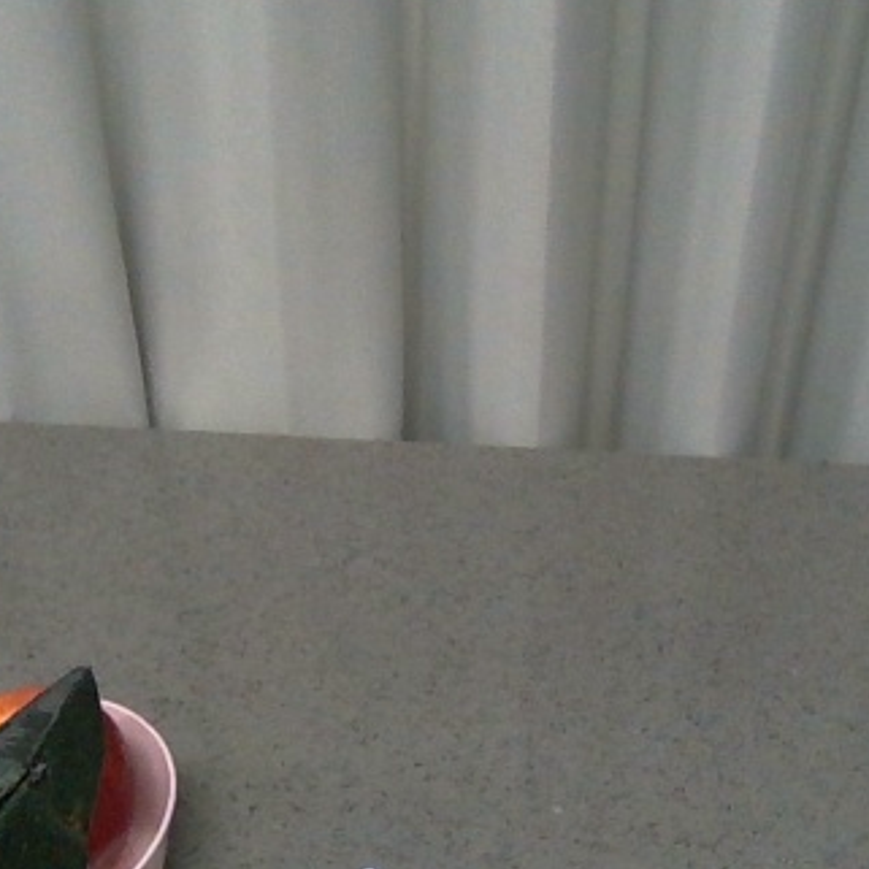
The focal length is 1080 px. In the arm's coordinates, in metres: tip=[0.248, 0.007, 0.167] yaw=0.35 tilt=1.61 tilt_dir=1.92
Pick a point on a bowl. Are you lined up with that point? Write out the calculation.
Bowl: at (128, 835)
Where the gripper would land if lowered straight down: below the picture
Offset right in the picture ≈ -0.132 m
Offset up in the picture ≈ 0.222 m
Picture right, in the arm's axes = (cos(yaw), sin(yaw)) = (cos(0.35), sin(0.35)) = (0.939, 0.343)
Picture up, in the arm's axes = (-sin(yaw), cos(yaw)) = (-0.343, 0.939)
Move = offset right * picture right + offset up * picture up = -0.132 * (0.939, 0.343) + 0.222 * (-0.343, 0.939) = (-0.200, 0.163) m
Target = tip + move = (0.248, 0.007) + (-0.200, 0.163) = (0.048, 0.170) m
Distance to move = sqrt((-0.200)^2 + 0.163^2) = 0.258 m
Lined up (within 0.02 m)? 0.258 >= 0.02, so no
